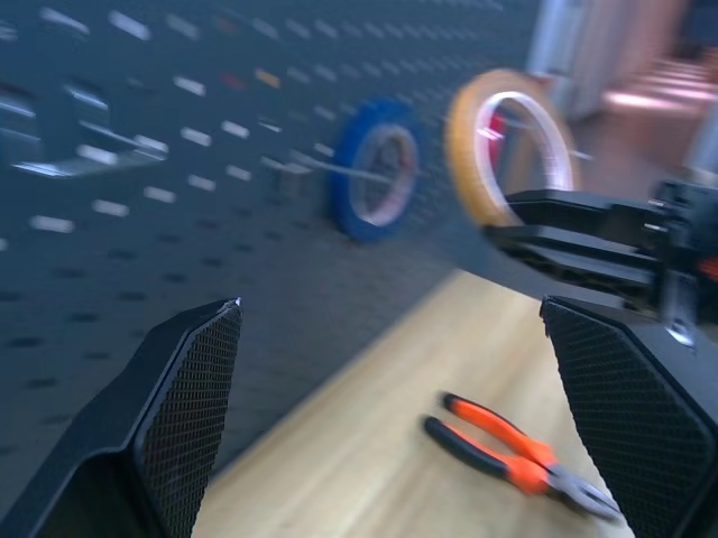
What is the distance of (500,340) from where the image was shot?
50.1cm

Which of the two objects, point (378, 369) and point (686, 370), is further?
point (378, 369)

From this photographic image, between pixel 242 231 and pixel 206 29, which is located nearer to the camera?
pixel 206 29

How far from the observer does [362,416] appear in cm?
38.7

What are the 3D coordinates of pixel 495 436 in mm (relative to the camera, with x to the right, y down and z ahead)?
(119, 144, 383)

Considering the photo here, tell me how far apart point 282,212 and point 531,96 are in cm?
15.3

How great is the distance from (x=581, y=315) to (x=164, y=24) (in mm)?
173

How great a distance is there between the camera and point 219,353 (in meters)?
0.09

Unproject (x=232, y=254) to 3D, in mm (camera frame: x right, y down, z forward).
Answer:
(-68, -9, 239)

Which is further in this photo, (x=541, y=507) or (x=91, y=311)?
(x=541, y=507)

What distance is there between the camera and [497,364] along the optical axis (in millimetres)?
465

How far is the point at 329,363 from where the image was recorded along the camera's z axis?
0.40 metres

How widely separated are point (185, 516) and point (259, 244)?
0.19m

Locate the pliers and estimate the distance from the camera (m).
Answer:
(509, 460), 0.347 m

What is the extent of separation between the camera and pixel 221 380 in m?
0.09

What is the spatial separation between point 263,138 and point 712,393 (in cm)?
20.8

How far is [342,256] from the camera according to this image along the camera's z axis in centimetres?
34.3

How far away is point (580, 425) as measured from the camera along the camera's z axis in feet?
0.28
